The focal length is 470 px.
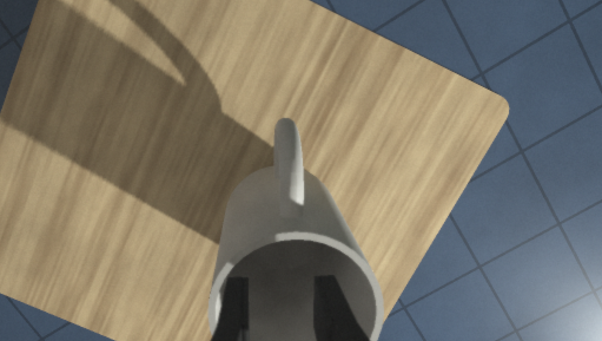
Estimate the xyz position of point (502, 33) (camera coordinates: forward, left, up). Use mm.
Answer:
(285, -114, 79)

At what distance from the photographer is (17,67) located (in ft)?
0.85

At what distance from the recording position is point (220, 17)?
10.42 inches

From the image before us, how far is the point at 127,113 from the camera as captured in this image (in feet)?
0.89

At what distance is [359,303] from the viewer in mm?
217

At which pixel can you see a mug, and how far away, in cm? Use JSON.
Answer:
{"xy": [290, 266], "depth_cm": 30.1}

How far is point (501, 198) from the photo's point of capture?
12.20 inches

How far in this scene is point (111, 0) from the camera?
256 mm

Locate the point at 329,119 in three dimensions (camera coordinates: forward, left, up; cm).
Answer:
(28.5, -1.6, 3.0)

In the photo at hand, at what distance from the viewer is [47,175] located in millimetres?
276

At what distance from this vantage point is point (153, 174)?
0.926ft
